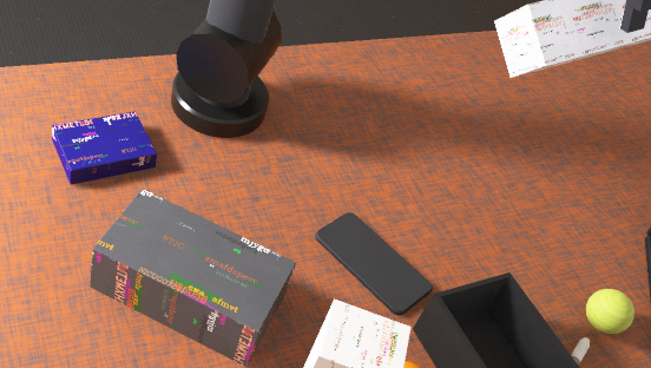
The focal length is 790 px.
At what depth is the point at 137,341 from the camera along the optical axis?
868 mm

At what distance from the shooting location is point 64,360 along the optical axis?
829mm

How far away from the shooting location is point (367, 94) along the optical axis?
1.275m

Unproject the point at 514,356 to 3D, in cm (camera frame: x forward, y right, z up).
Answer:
(98.6, 22.9, -21.0)

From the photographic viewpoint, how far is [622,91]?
57.63 inches

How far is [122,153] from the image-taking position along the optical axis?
3.330 feet

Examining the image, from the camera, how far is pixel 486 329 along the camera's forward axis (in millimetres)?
1004

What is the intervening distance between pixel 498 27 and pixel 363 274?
342 millimetres

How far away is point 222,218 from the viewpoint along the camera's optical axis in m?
1.020

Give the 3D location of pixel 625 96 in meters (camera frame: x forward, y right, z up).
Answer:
(1.456, 0.535, 0.158)

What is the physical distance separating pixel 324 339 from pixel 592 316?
475mm

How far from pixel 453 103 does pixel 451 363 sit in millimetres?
525

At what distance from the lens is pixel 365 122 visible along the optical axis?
122.7cm
